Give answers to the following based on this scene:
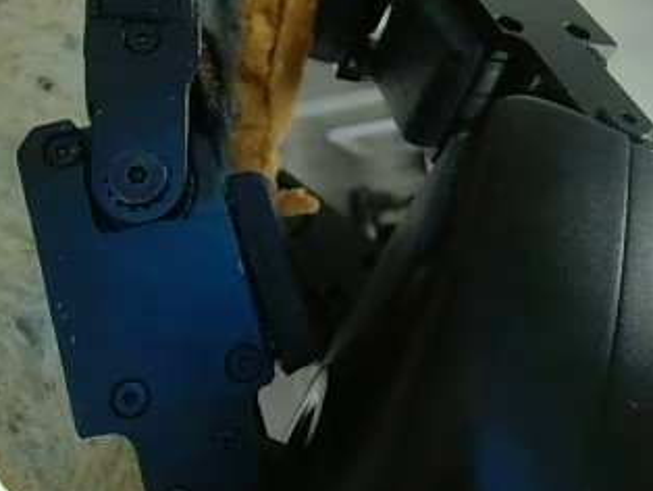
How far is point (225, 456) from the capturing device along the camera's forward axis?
0.229 ft

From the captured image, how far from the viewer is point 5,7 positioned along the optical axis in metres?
0.097

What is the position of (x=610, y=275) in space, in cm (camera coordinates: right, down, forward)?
(2.8, 0.3, 6.2)

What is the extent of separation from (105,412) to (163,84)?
0.129ft

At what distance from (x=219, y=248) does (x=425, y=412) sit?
3.2 centimetres

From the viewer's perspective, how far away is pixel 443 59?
0.097m

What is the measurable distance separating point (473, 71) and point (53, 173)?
6.2 cm

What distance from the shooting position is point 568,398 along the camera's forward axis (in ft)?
0.183

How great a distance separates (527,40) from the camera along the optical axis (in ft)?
0.306

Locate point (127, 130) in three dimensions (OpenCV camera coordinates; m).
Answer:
(-0.024, -0.014, 0.074)

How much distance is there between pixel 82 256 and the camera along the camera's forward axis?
0.072 meters

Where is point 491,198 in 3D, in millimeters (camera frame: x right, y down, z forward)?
(16, -5, 63)

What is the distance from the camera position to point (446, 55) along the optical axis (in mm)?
97

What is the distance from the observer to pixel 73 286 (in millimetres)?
72

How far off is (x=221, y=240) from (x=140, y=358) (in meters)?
0.017

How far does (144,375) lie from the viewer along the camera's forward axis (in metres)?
0.071
